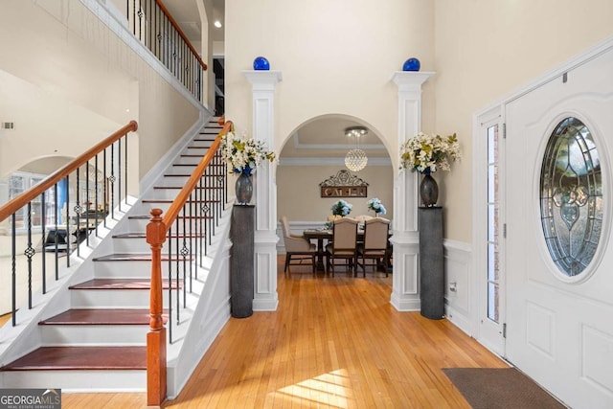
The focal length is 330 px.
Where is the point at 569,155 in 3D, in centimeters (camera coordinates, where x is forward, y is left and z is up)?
(206, -166, 31)

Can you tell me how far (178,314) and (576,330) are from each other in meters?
2.58

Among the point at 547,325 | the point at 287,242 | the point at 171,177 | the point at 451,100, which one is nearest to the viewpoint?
the point at 547,325

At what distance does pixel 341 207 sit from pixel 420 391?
189 inches

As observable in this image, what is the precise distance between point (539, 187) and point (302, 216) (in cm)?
689

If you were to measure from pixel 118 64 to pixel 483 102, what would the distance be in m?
3.72

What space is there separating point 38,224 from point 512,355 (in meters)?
7.83

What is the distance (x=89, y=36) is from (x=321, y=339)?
11.8ft

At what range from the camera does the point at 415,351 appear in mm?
2795

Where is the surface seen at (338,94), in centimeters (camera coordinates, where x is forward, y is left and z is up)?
(393, -39, 133)

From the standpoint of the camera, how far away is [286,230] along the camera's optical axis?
21.4 ft

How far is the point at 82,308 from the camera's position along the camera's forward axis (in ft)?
8.60

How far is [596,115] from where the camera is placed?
1.84m

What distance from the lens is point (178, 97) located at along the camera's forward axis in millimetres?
5227

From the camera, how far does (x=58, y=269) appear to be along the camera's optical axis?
2758 mm

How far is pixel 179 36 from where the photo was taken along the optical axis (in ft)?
19.6

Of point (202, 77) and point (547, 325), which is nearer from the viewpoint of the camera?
point (547, 325)

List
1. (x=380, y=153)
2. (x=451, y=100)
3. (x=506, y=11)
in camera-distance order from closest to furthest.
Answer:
1. (x=506, y=11)
2. (x=451, y=100)
3. (x=380, y=153)

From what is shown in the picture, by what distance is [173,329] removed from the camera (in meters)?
2.33

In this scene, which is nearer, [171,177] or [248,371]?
[248,371]

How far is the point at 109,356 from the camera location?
7.31ft

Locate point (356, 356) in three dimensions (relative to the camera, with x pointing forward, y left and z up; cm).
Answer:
(269, -41, -126)

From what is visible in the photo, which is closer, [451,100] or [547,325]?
[547,325]
